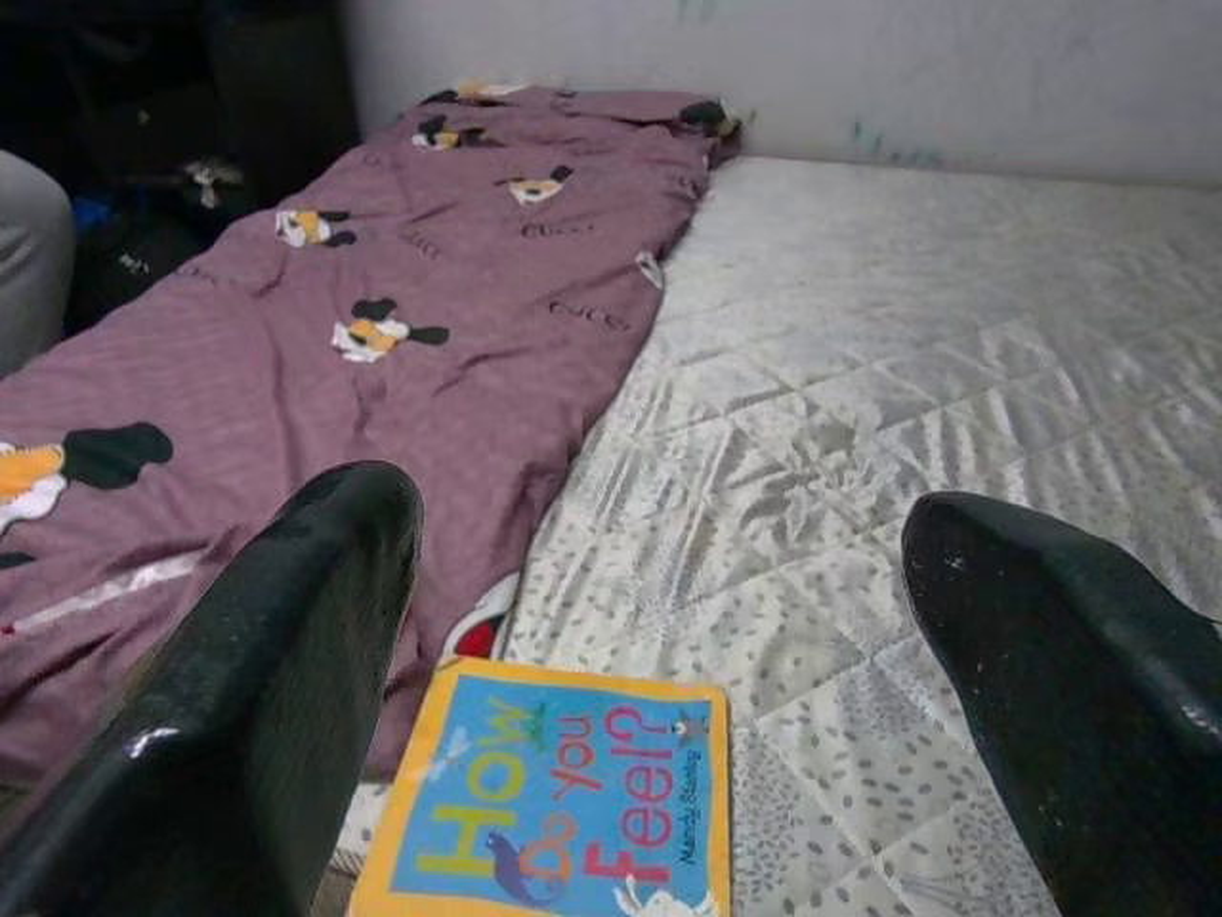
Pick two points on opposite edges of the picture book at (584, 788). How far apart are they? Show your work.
True span: about 19.1 cm
Opposite edges: (396, 788), (728, 788)
Span in pixels = 728 - 396 = 332 px
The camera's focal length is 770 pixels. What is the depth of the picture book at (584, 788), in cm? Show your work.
Distance = focal length * true span / span in pixels = 770 * 19.1 / 332 = 44.3 cm
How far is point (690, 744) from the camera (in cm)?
47.1
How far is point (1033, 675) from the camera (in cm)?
7.4
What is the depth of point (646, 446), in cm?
71.9
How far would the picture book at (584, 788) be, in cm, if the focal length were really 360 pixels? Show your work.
Distance = focal length * true span / span in pixels = 360 * 19.1 / 332 = 20.7 cm
